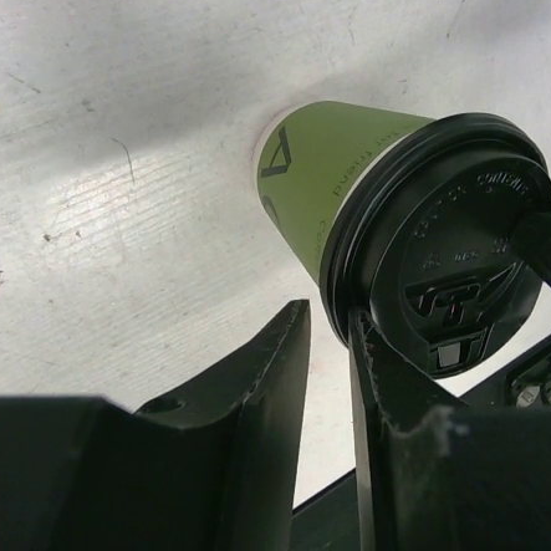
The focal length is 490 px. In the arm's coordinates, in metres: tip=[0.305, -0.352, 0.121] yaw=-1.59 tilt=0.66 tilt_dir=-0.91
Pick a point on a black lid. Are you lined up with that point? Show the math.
Black lid: at (417, 251)
Where the gripper would land, going straight down: (328, 314)
Gap right in the image ≈ 0.025 m
Gap up in the image ≈ 0.020 m
Image right, in the arm's axes = (cos(yaw), sin(yaw)) = (cos(-1.59), sin(-1.59)) = (-0.019, -1.000)
Image up, in the arm's axes = (-sin(yaw), cos(yaw)) = (1.000, -0.019)
Move = gap right × image right + gap up × image up = 0.025 × (-0.019, -1.000) + 0.020 × (1.000, -0.019) = (0.020, -0.025) m
Goal = tip + move = (0.305, -0.352) + (0.020, -0.025) = (0.325, -0.377) m
Length of the move = √(0.020² + (-0.025)²) = 0.032 m
Lined up (within 0.02 m)? 0.032 ≥ 0.02, so no
